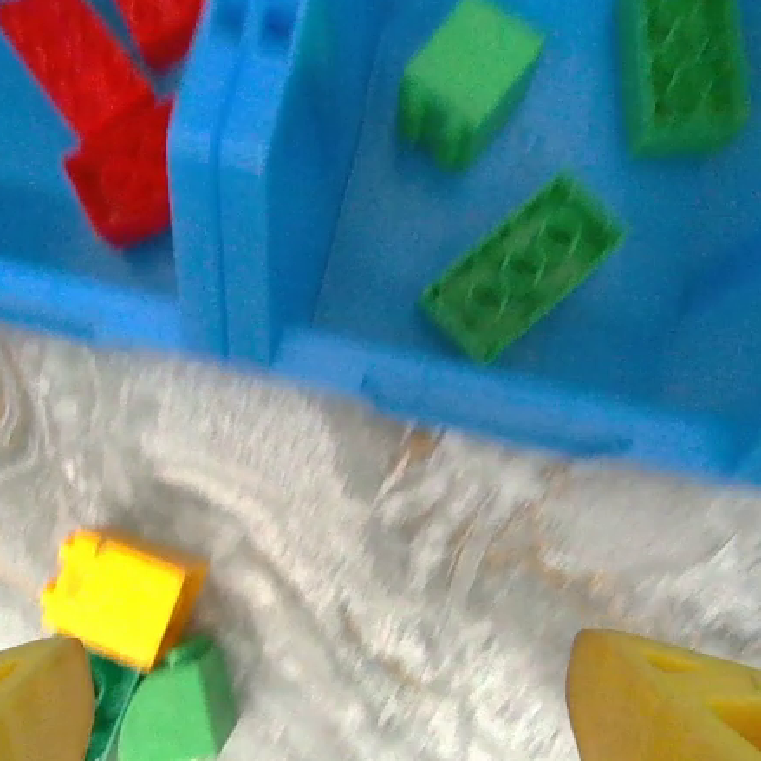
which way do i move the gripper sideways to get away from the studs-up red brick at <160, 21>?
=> right
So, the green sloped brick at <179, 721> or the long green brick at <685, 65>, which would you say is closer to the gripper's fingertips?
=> the green sloped brick
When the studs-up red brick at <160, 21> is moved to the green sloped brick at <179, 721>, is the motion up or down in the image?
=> down
